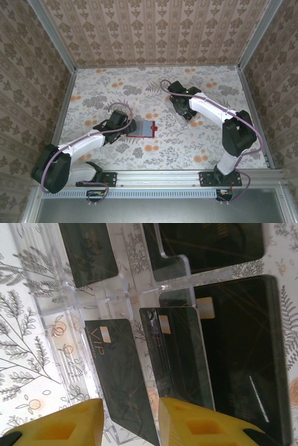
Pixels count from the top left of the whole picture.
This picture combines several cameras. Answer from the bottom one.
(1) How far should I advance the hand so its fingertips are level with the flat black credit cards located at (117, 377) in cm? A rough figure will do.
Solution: 4 centimeters
